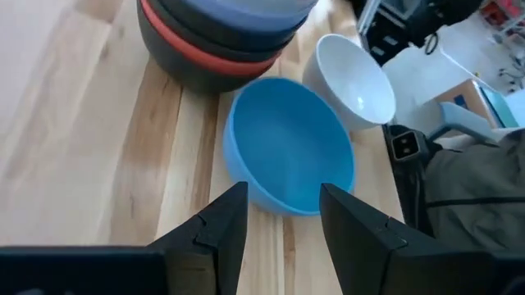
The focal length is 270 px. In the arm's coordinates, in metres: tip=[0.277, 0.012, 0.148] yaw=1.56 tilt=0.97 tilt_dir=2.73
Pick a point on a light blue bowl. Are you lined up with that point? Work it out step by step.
Light blue bowl: pixel (286, 156)
Where the gripper would land if it went straight down: (185, 251)
Gap right in the image ≈ 0.102 m
Gap up in the image ≈ 0.115 m
Image right, in the arm's axes = (cos(yaw), sin(yaw)) = (cos(1.56), sin(1.56)) = (0.011, 1.000)
Image up, in the arm's axes = (-sin(yaw), cos(yaw)) = (-1.000, 0.011)
Move = gap right × image right + gap up × image up = 0.102 × (0.011, 1.000) + 0.115 × (-1.000, 0.011) = (-0.114, 0.103) m
New position = tip + move = (0.277, 0.012) + (-0.114, 0.103) = (0.163, 0.115) m
Length of the move = √((-0.114)² + 0.103²) = 0.154 m
Lined up (within 0.02 m)? 0.154 ≥ 0.02, so no
